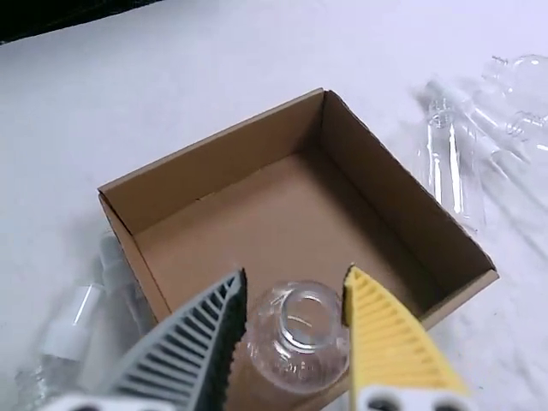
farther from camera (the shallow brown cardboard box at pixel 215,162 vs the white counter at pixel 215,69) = white counter
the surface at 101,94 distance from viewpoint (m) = 0.348
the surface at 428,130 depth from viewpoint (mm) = 309
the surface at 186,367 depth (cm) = 8.7
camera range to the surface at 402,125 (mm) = 316
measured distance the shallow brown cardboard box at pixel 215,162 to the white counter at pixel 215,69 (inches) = 4.9
